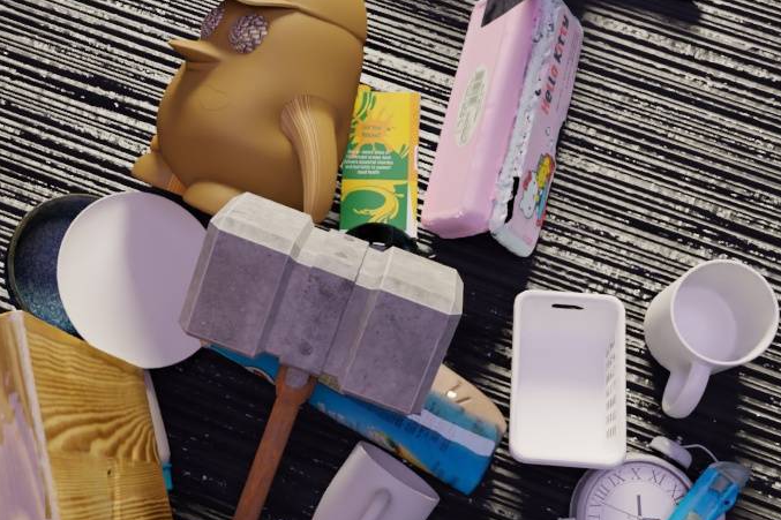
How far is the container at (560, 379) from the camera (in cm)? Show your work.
Edge pixels: (567, 292), (567, 466)
True span across the view ≈ 12.7 cm
Apparent span = 466 - 292 = 174 px
Focal length ≈ 1060 px
Distance from the camera = focal length · true span / apparent span = 1060 · 12.7 / 174 = 77.4 cm
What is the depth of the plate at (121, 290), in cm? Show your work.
Edge pixels: (138, 191), (138, 367)
True span across the view ≈ 13.3 cm
Apparent span = 367 - 191 = 176 px
Distance from the camera = focal length · true span / apparent span = 1060 · 13.3 / 176 = 80.1 cm
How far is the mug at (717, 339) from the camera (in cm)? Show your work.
Edge pixels: (661, 406), (778, 304)
True span across the view ≈ 11.2 cm
Apparent span = √((778 - 661)² + (406 - 304)²) = 155 px
Distance from the camera = focal length · true span / apparent span = 1060 · 11.2 / 155 = 76.6 cm
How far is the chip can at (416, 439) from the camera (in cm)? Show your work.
Edge pixels: (216, 346), (469, 493)
True span across the view ≈ 21.6 cm
Apparent span = √((469 - 216)² + (493 - 346)²) = 293 px
Distance from the camera = focal length · true span / apparent span = 1060 · 21.6 / 293 = 78.1 cm
